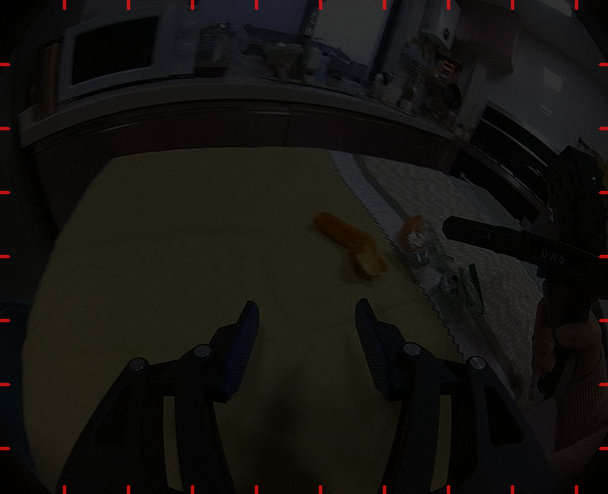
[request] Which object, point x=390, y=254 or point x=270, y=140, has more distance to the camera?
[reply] Farther: point x=270, y=140
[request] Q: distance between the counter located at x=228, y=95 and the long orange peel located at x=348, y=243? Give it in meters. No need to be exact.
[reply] About 0.50 metres, straight-line.
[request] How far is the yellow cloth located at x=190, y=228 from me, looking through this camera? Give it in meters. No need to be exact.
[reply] 0.19 metres, roughly.
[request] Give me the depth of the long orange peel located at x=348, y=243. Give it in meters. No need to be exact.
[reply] The camera is 0.22 metres from the long orange peel located at x=348, y=243.
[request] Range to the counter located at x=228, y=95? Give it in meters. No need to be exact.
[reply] I'd estimate 0.47 metres.
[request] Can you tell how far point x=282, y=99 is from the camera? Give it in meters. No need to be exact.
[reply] Approximately 0.56 metres.
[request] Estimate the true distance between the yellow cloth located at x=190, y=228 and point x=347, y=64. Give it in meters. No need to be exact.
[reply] 1.78 metres
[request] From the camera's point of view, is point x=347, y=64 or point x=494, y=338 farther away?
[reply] The farther one is point x=347, y=64.
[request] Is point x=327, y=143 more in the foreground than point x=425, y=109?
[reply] yes
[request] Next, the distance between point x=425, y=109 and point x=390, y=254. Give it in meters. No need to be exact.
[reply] 2.27 metres or so.
